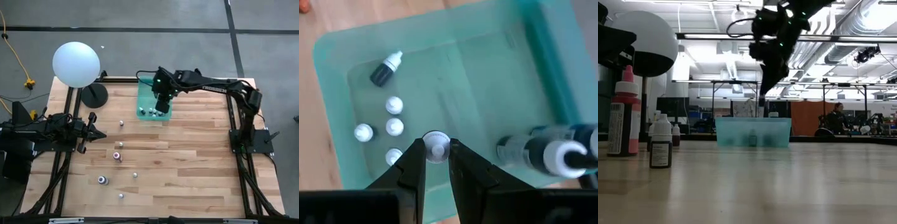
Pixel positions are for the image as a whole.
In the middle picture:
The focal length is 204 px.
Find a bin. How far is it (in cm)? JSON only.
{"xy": [428, 80], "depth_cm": 25.1}
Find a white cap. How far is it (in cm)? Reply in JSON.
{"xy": [435, 148], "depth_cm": 10.1}
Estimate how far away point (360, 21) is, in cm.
25.5
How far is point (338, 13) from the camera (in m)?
0.254
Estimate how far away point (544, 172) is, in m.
0.170
